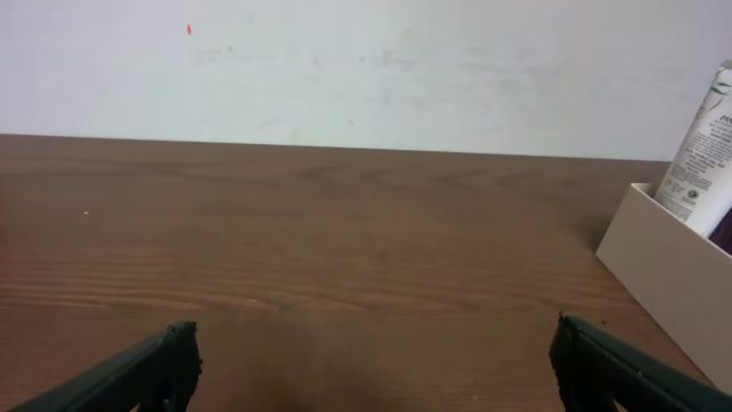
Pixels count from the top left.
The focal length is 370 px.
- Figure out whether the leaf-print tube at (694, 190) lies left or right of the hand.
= right
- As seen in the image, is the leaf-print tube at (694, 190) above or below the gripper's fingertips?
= above
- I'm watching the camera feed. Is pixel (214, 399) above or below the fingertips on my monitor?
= below
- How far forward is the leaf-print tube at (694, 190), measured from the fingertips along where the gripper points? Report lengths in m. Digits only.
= 0.216
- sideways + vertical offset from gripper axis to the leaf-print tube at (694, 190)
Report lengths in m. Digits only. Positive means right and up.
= [0.276, -0.052]
